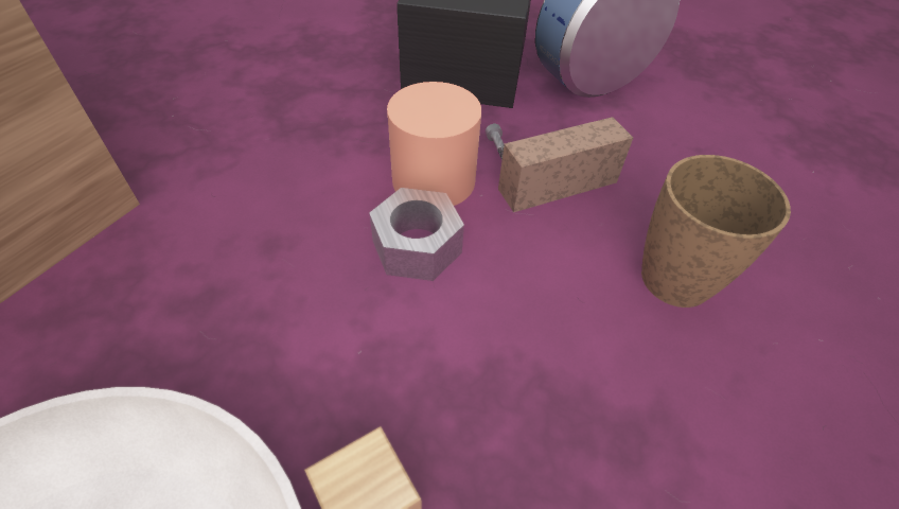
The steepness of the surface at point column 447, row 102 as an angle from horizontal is 0 deg.
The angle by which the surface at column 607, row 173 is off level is 90 deg.
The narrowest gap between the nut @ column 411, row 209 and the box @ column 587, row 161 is 0.04 m.
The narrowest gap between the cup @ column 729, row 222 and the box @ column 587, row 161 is 0.04 m.
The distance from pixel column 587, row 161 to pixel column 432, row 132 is 0.08 m.
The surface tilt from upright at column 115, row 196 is 0 deg.
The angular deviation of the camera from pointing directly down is 40 deg.
